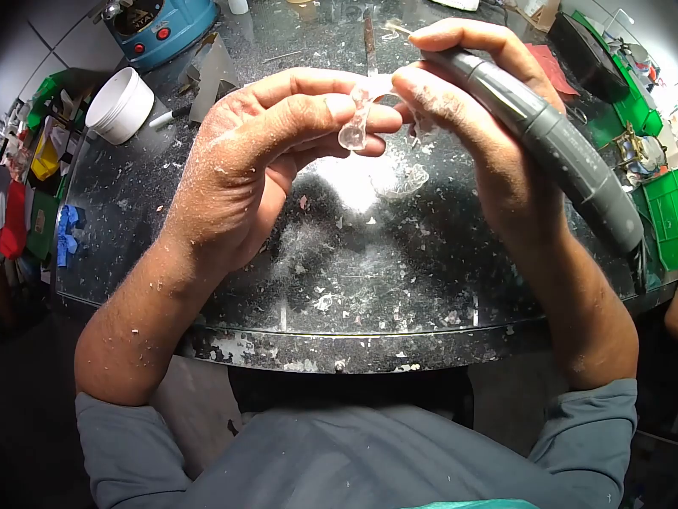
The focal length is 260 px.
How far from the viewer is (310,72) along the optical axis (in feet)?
0.377

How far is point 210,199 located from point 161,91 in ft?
1.021

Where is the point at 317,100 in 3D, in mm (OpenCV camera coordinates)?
(-10, -67, 101)

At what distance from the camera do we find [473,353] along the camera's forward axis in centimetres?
19.3

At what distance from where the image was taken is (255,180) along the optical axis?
108 mm

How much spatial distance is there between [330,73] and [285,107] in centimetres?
4.5

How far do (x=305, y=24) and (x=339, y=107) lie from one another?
11.25 inches

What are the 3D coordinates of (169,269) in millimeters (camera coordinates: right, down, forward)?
(-94, 9, 123)

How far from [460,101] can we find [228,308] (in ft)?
0.705

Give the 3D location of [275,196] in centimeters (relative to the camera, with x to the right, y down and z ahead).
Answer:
(-4.1, -3.7, 16.2)

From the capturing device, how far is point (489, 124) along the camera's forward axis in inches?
3.61

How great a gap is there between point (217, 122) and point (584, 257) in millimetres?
233

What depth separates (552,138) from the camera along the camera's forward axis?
7.2 centimetres

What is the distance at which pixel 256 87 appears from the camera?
11.7 centimetres

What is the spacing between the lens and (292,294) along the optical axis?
0.663 feet

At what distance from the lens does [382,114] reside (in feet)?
0.374

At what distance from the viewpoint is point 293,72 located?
0.379ft

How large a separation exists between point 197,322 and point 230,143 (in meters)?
0.172
